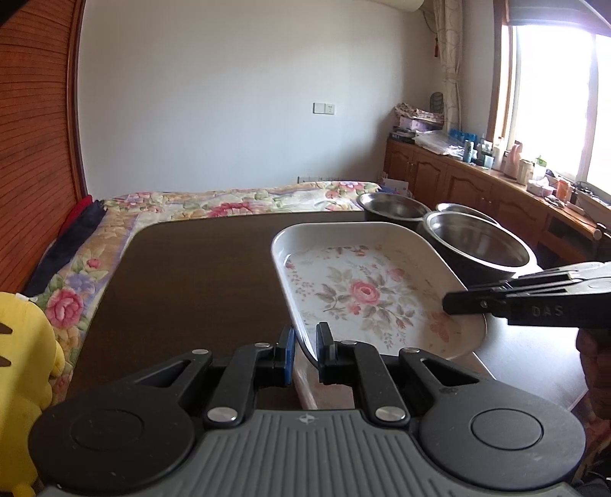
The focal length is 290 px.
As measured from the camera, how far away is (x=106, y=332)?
22.8 centimetres

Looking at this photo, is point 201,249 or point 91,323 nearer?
point 91,323

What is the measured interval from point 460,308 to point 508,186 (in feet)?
4.695

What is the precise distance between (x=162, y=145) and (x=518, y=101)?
255.1cm

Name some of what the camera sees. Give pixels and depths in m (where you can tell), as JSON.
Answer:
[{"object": "dark brown table", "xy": [199, 268], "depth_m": 0.334}, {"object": "yellow plush toy", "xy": [23, 363]}, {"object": "floral cover", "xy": [237, 203], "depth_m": 1.240}]

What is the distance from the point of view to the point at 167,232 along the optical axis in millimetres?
411

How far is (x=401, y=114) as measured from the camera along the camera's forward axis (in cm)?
195.9

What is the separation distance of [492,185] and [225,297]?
5.071 ft

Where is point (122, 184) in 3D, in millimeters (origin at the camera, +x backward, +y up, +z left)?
(-1765, 629, 1416)

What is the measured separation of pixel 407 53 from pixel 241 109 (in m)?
1.456

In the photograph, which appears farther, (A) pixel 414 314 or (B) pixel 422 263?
(B) pixel 422 263

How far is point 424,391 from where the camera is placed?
7.1 centimetres

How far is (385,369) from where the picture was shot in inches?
3.26

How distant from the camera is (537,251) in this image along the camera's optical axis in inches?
42.25

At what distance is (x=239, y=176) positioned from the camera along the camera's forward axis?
80.07 inches

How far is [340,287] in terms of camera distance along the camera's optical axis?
0.709 ft

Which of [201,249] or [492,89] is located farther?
[492,89]

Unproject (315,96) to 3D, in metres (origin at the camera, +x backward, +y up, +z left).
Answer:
(-1.854, 1.271, -0.043)
